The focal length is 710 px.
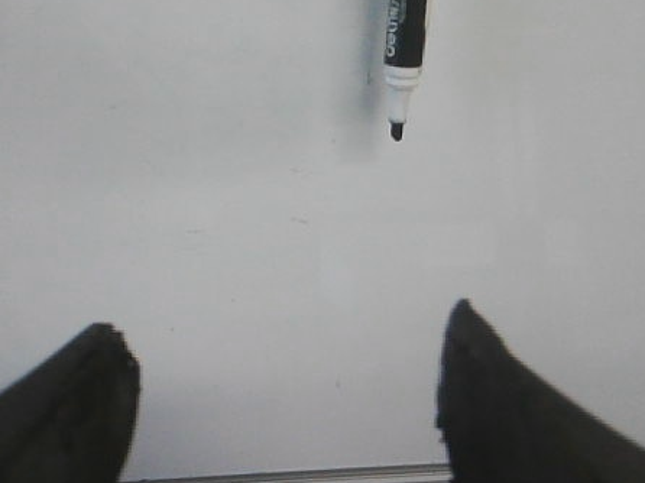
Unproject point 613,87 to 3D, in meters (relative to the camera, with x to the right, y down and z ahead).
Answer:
(0.120, -0.064, 0.298)

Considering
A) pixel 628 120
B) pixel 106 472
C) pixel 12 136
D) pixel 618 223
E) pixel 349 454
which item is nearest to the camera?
pixel 106 472

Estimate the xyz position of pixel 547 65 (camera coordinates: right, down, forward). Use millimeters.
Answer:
(91, -71, 290)

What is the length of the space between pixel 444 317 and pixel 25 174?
20.5 centimetres

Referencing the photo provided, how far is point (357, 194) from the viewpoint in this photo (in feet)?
1.026

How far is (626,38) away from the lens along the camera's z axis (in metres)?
0.287

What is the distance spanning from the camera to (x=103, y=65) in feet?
0.897

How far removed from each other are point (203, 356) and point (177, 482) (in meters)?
0.091

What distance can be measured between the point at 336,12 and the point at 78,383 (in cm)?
21.0

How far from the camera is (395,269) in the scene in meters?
0.335

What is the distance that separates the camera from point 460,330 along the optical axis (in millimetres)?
110

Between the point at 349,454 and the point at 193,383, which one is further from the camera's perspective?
the point at 349,454

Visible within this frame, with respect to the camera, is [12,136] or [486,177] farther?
[486,177]

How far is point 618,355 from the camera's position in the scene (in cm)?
37.5

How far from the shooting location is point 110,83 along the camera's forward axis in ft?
0.909

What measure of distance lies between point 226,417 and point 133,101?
177mm

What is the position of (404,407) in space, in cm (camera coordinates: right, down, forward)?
(4.3, 8.7, 38.2)

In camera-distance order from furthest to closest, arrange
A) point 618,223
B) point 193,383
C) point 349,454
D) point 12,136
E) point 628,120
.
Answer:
point 349,454
point 193,383
point 618,223
point 628,120
point 12,136

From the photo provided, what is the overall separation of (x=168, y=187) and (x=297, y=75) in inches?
2.90

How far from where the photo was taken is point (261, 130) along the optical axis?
11.55 inches

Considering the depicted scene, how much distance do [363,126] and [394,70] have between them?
41mm

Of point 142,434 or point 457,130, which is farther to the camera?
point 142,434

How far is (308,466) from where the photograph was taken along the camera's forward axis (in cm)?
40.0
